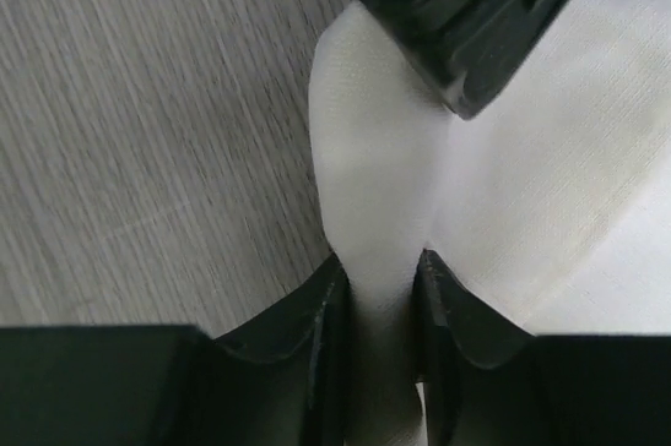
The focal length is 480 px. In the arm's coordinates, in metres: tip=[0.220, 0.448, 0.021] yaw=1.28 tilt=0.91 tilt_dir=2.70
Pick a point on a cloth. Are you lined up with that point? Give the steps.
Cloth: at (612, 158)
Spot straight below the gripper: (385, 263)
Error right in the image ≈ 0.080 m
Error up in the image ≈ 0.034 m
Image right, in the arm's axes = (cos(yaw), sin(yaw)) = (cos(1.28), sin(1.28)) = (0.287, 0.958)
Image up, in the arm's axes = (-sin(yaw), cos(yaw)) = (-0.958, 0.287)
Move = error right * image right + error up * image up = 0.080 * (0.287, 0.958) + 0.034 * (-0.958, 0.287) = (-0.010, 0.086) m
Target = tip + move = (0.220, 0.448) + (-0.010, 0.086) = (0.210, 0.534) m
Length of the move = sqrt((-0.010)^2 + 0.086^2) = 0.087 m
Lined up (within 0.02 m)? 0.087 >= 0.02, so no
